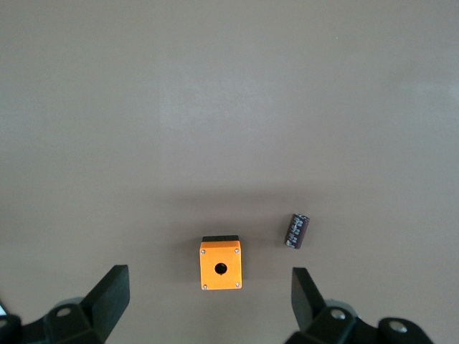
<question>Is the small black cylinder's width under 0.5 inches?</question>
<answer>No.</answer>
